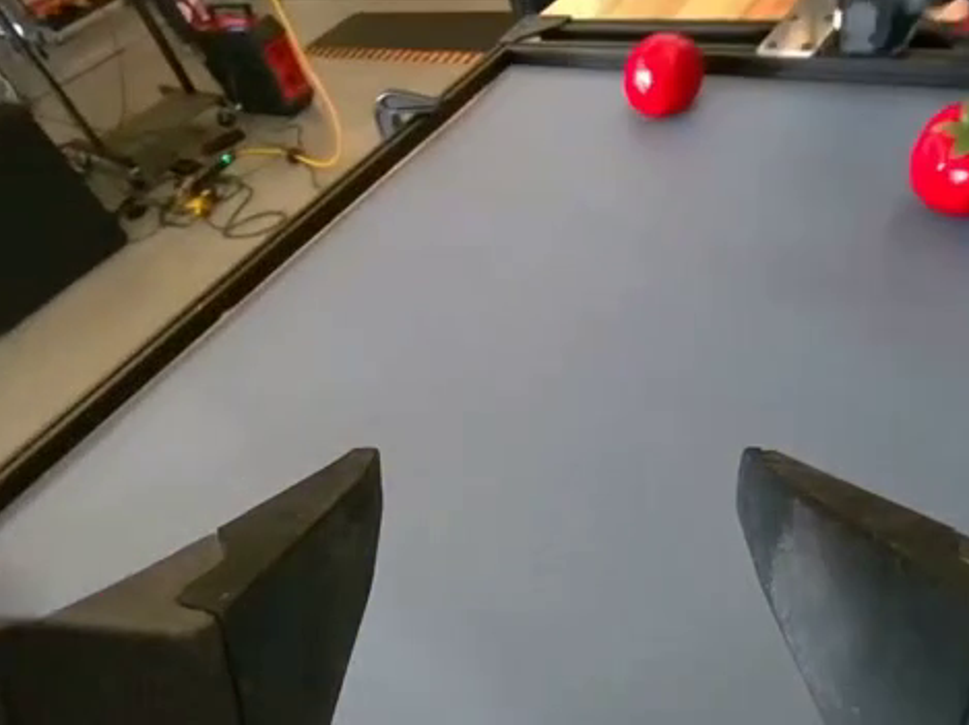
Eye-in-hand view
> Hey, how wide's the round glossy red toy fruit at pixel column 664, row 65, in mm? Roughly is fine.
65 mm
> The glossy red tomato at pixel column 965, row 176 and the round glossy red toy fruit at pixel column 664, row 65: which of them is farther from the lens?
The round glossy red toy fruit
